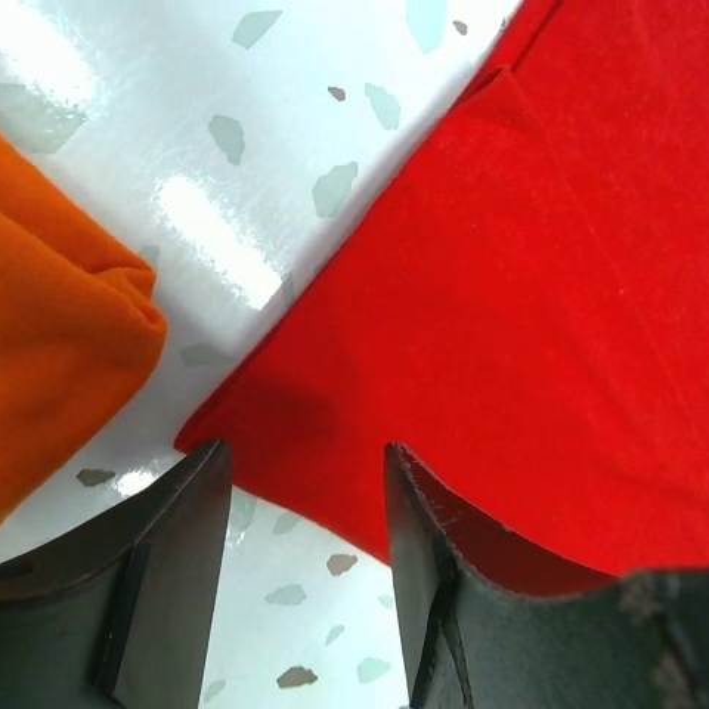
What is the separation between the fingertips and the red cloth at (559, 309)? The red cloth is 4.3 inches away.
